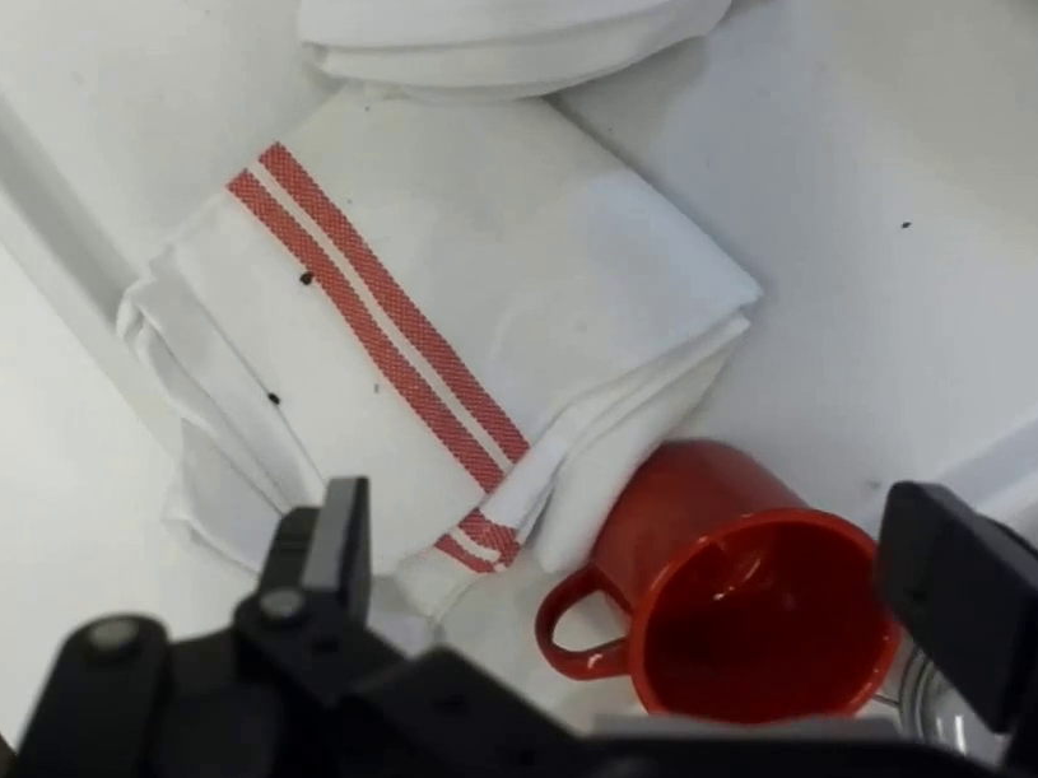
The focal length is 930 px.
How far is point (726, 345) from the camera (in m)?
0.337
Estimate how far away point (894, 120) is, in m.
0.338
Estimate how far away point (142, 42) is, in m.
0.311
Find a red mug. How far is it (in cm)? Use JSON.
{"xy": [735, 571], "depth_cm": 37.5}
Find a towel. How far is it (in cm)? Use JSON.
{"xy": [480, 23], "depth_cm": 26.6}
